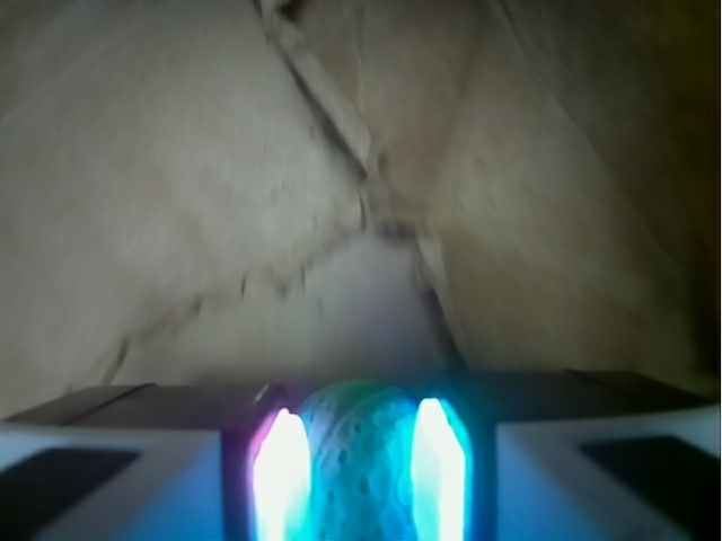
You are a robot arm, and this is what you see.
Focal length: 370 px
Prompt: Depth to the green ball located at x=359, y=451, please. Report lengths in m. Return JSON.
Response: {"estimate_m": 0.073}

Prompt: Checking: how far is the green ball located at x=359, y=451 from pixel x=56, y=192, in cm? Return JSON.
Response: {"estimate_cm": 8.4}

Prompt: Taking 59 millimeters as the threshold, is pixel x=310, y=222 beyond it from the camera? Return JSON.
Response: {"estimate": true}

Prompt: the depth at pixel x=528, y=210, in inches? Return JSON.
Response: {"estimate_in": 3.2}

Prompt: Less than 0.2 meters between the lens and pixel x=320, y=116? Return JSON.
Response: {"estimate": true}

